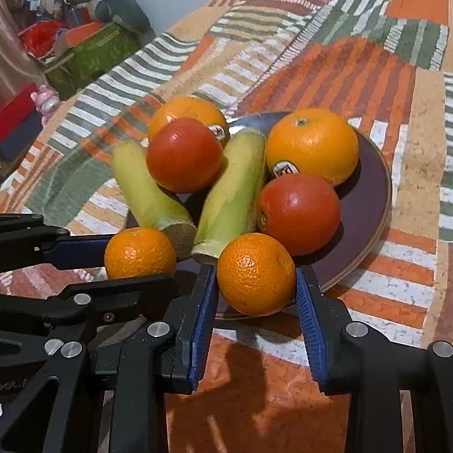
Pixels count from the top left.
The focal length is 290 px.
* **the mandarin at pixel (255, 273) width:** 3 cm.
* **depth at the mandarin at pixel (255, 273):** 11 cm.
